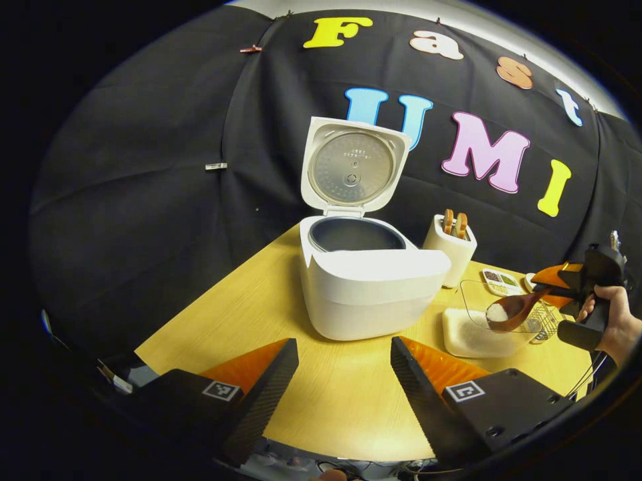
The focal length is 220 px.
Operator: Do you think the spot at (429, 312) or the spot at (315, 109) is closer to the camera?
Robot: The spot at (429, 312)
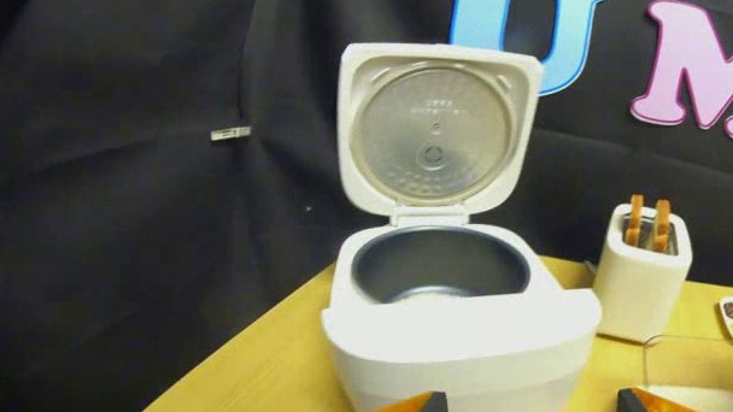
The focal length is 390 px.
Operator: Do you think the spot at (645, 347) or the spot at (435, 17) is closer to the camera?
Robot: The spot at (645, 347)
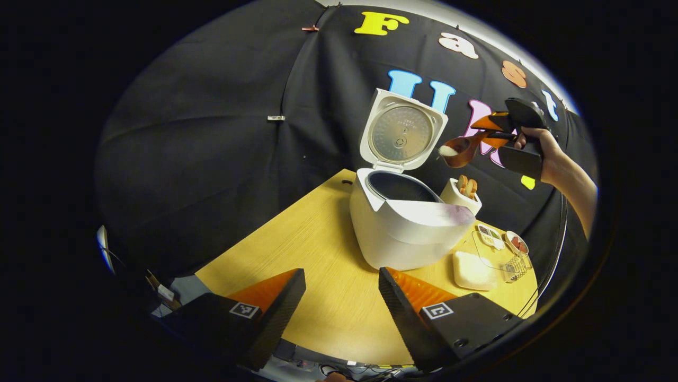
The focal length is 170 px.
Operator: Do you think the spot at (269, 312) or the spot at (342, 220) is closer to the camera?
Robot: The spot at (269, 312)
